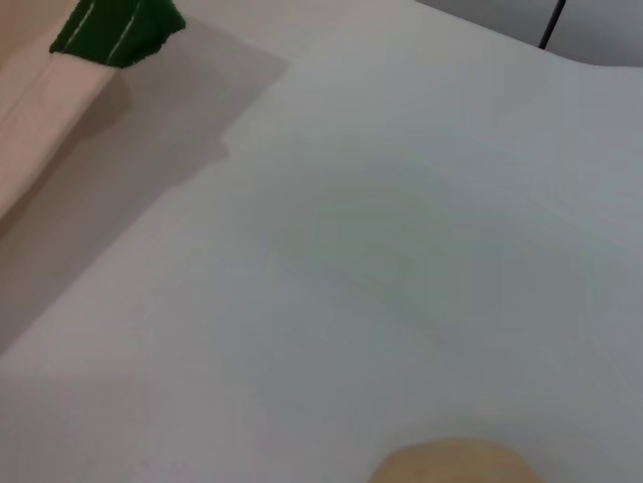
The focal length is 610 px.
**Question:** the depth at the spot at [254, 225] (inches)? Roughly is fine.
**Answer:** 11

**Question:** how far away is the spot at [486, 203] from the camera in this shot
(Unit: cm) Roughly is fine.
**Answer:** 30

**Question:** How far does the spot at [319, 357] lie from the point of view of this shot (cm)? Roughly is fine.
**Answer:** 24

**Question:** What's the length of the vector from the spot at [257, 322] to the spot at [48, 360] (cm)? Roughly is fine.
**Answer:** 8

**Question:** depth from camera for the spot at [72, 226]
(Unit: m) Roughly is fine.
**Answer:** 0.27

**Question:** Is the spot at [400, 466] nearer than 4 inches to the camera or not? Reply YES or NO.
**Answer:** NO

